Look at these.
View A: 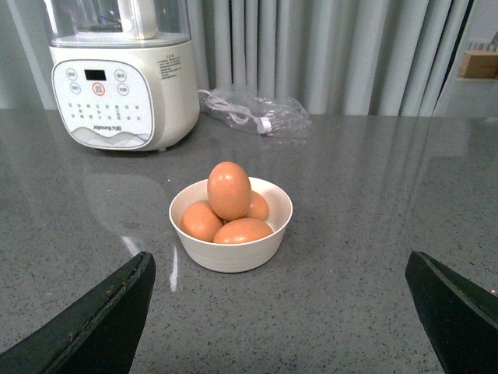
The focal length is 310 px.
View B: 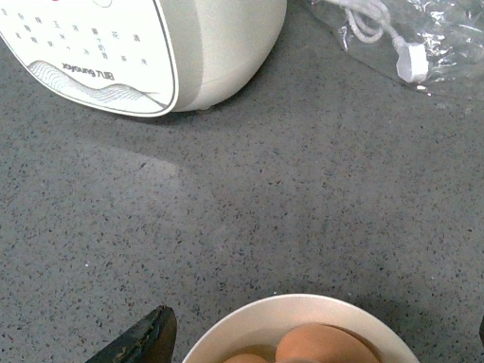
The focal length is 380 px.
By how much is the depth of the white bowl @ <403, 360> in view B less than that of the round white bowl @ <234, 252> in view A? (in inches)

3.7 inches

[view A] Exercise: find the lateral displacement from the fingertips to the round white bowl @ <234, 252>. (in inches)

0.8 inches to the left

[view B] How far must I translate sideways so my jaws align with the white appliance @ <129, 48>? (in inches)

4.5 inches to the left

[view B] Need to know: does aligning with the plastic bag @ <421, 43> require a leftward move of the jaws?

nope

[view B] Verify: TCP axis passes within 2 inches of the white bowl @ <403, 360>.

nope

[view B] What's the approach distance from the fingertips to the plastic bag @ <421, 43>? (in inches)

11.8 inches

